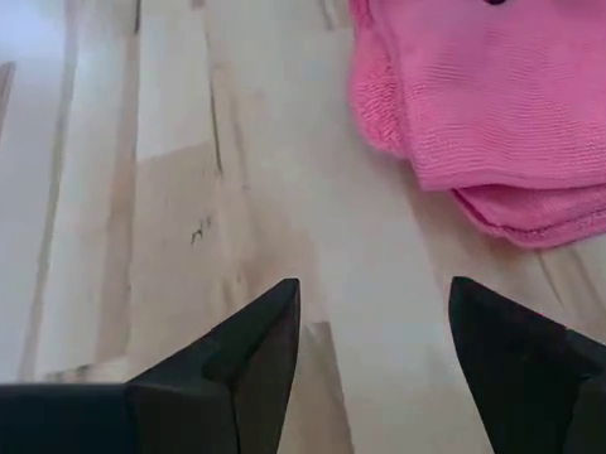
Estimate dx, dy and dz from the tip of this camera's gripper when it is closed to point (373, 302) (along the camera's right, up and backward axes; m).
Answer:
(0.008, -0.012, -0.057)

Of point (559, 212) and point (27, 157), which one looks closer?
point (559, 212)

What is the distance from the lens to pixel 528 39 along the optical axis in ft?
0.582

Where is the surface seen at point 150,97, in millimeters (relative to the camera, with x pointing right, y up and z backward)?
(-88, 75, -248)

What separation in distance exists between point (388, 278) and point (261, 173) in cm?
8.2

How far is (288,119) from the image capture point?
217 millimetres

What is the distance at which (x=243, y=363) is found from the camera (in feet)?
0.208

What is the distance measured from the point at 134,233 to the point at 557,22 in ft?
0.737

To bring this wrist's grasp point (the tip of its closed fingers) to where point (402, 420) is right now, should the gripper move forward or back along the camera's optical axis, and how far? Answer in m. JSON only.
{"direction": "forward", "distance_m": 0.036}

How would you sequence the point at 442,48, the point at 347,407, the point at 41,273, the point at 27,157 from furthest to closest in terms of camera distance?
1. the point at 27,157
2. the point at 41,273
3. the point at 442,48
4. the point at 347,407

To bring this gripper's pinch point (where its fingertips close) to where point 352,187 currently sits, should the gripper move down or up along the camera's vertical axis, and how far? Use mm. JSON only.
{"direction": "up", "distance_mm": 37}

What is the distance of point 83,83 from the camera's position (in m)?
0.267

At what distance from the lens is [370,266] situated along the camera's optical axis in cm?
17.2

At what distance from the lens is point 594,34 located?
0.171 metres

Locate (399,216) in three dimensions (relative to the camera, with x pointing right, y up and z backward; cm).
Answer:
(4.3, 0.5, -17.8)

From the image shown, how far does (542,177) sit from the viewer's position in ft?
0.494

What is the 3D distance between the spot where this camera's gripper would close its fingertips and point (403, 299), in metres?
0.059

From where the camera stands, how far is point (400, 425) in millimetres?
143

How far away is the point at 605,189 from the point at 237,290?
0.511 ft

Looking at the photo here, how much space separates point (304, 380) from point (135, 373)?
0.072 m

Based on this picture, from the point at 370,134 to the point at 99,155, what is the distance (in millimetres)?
155

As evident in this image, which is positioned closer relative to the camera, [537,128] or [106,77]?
[537,128]

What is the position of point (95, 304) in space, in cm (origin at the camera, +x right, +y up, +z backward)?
(-9.4, -3.5, -19.5)

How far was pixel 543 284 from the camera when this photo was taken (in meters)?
0.151

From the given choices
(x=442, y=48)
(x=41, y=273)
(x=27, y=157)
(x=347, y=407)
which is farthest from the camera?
(x=27, y=157)

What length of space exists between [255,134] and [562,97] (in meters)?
0.144

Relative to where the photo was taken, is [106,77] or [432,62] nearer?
[432,62]
